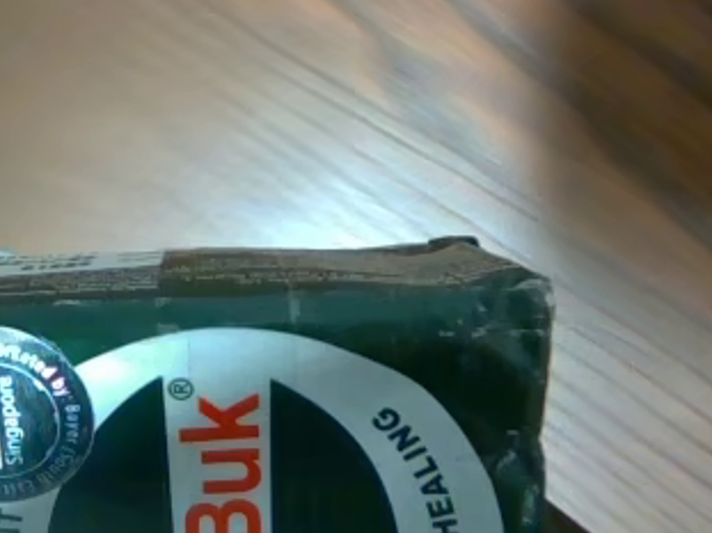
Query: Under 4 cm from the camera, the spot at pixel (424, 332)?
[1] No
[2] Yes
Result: 1
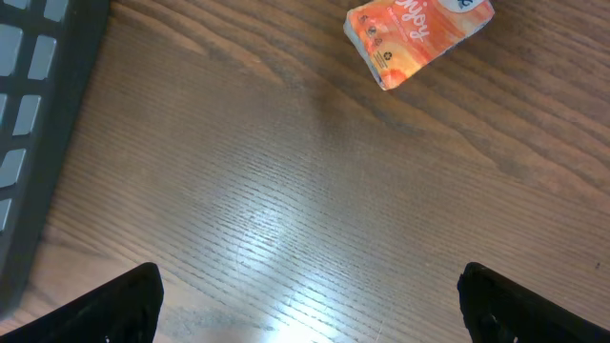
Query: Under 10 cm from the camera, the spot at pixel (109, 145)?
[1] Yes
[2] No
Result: 2
